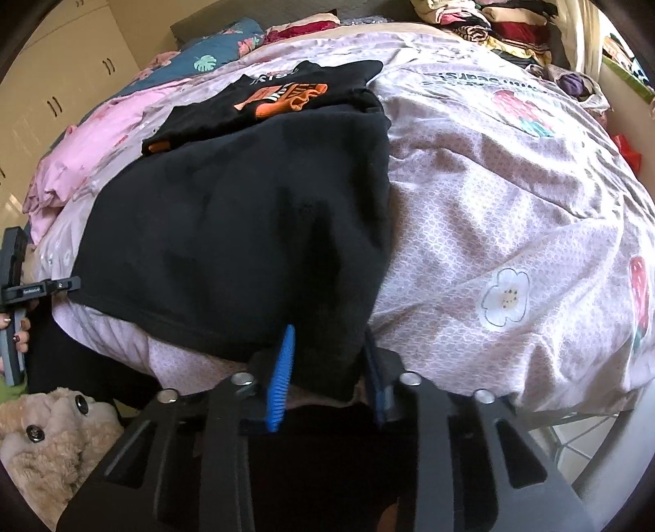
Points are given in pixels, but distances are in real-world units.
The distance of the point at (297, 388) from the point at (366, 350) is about 47 mm.
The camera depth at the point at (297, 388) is 118 mm.
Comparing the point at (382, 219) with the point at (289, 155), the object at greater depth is the point at (289, 155).
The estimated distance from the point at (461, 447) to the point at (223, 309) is 138 mm.
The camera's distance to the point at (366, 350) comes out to 98 mm.
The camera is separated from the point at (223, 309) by 140 mm.
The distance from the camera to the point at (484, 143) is 138 mm.
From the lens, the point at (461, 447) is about 53 mm away.
